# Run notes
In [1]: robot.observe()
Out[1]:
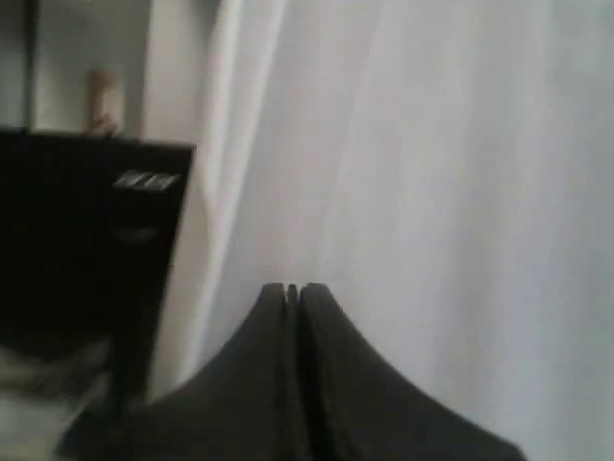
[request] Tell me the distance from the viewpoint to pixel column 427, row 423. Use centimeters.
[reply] 6.5 cm
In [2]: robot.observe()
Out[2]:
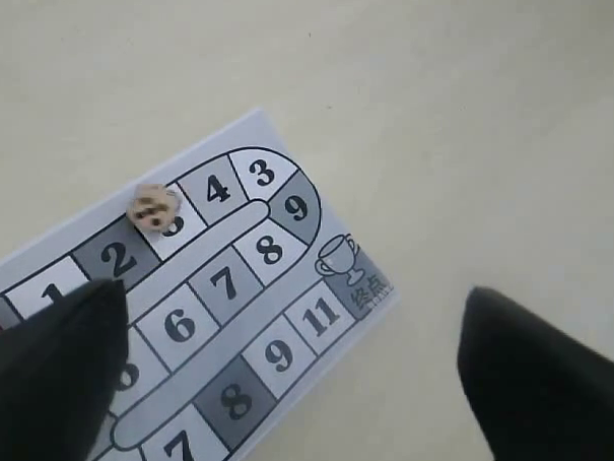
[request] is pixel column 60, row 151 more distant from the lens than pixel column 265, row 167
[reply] no
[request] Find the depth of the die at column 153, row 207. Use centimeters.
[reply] 37.5 cm
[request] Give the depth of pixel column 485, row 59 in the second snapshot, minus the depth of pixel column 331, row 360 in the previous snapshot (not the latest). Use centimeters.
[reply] 47.3 cm
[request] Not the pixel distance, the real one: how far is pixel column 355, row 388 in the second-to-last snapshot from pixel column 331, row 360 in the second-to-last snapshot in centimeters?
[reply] 0.9 cm
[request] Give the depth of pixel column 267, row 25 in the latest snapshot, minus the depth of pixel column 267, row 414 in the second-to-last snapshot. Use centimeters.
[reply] 39.5 cm
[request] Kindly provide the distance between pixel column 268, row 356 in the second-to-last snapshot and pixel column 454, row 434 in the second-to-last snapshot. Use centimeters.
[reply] 3.1 cm
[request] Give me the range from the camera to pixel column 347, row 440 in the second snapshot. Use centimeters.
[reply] 39.1 cm
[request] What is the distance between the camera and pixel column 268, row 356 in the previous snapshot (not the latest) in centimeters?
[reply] 8.3 cm
